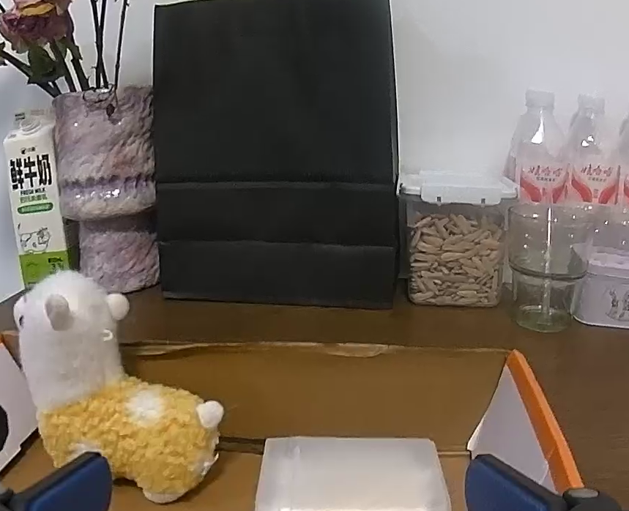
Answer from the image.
Measured from the camera, the farther of the spot at column 271, row 28 and the spot at column 477, row 351 is the spot at column 271, row 28.
Relative to the camera, the spot at column 207, row 103 sits at a depth of 543 mm.
From the look of it, the spot at column 529, row 342 is 460 mm from the camera.
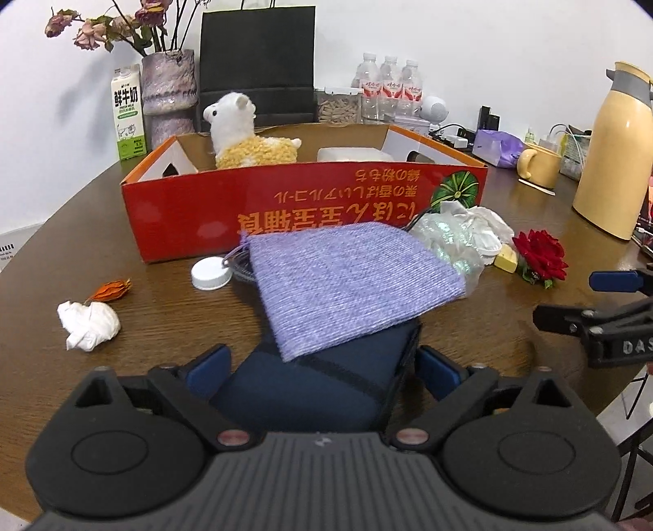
Measured from the camera, the farther of the spot at column 478, row 102 and the spot at column 294, row 298 is the spot at column 478, row 102.
Relative to the camera, the spot at column 381, row 60 sits at a depth of 665 mm.
From the look of it, the spot at column 547, row 157 is 477 mm from the camera.
